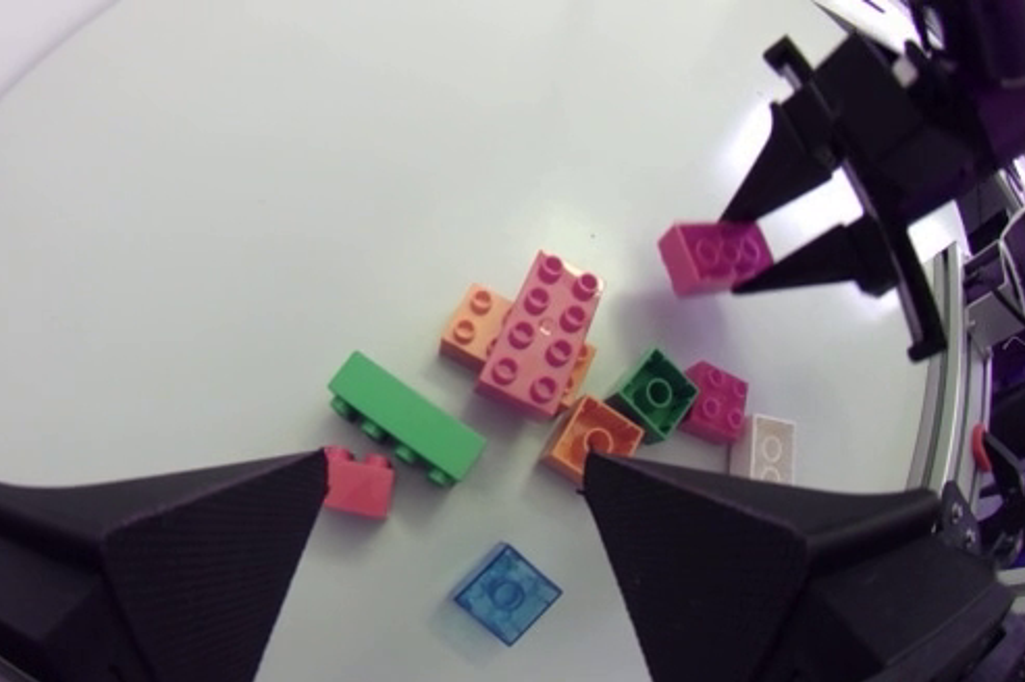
If a person has spotted the magenta brick at <714, 254>, is looking rightward in the picture the right advice for finding the long green brick at <406, 416>?
=> no
If the robot visits the magenta brick at <714, 254> first and then the long green brick at <406, 416>, which way does it travel between them, right or left?
=> left
Suppose a toy car drives from the small pink brick at <714, 400> straight to the photo's right side. Does it have to cross the middle of the photo?
=> no
In a mirror-image copy of this photo, is the white brick at <770, 446> to the left or right of the small red brick at <354, 483>?
=> left
Turning the picture a quarter turn counterclockwise, is the small pink brick at <714, 400> then below or above the small red brick at <354, 483>?
=> above
If a text caption were centered exactly between the big pink brick at <541, 331> and the white brick at <770, 446>, on which side of the caption would the white brick at <770, 446> be: left or right?
=> right
